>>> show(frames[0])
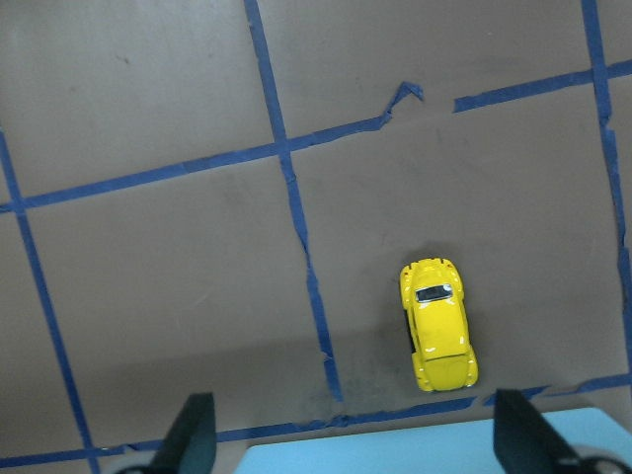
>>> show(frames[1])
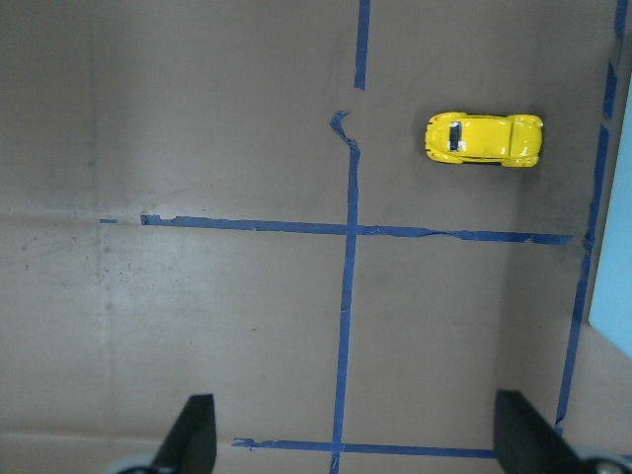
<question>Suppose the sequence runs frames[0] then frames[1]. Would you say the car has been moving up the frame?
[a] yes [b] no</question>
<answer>[a] yes</answer>
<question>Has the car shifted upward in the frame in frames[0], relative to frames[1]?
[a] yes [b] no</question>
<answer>[b] no</answer>
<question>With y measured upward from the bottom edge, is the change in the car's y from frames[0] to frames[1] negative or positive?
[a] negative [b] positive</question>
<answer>[b] positive</answer>
